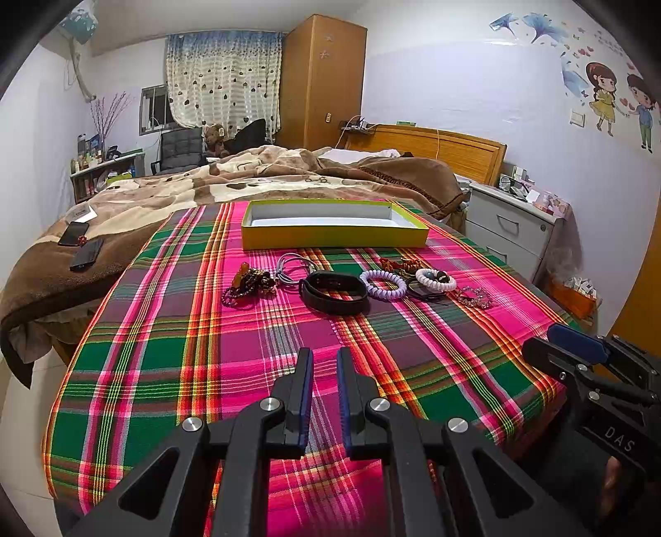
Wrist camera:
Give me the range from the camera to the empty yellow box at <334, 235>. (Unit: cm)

approximately 34.8 centimeters

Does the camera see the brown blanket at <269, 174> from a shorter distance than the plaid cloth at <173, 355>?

nope

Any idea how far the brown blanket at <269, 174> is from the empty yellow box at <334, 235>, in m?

approximately 0.997 meters

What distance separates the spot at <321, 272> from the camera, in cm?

approximately 26.3 centimeters

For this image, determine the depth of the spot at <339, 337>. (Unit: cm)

approximately 20.7 centimeters

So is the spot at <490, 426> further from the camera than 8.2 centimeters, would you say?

yep

